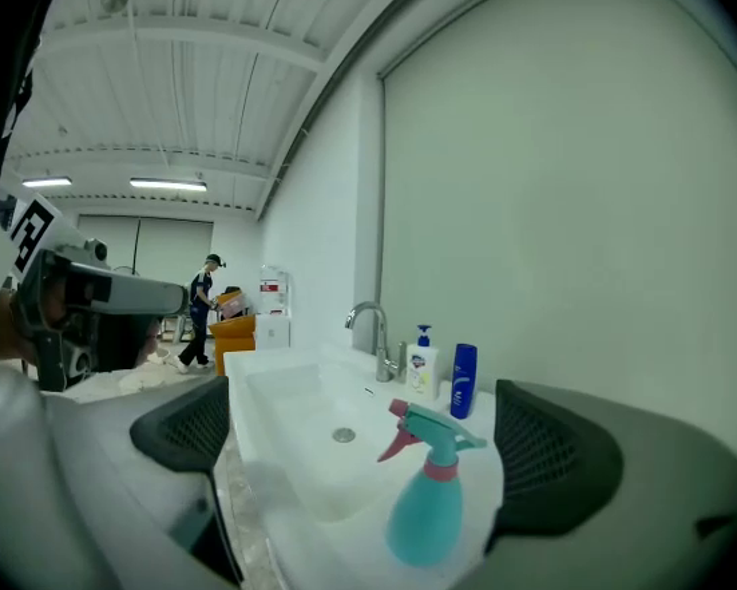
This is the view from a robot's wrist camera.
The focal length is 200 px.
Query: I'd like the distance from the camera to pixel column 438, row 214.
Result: 69.9 centimeters
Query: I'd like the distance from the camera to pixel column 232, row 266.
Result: 349.4 centimeters
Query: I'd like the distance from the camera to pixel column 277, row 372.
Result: 68.6 centimeters
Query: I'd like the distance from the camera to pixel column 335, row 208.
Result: 102.7 centimeters
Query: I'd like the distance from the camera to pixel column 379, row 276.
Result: 94.5 centimeters
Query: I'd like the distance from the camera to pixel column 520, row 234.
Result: 47.9 centimeters
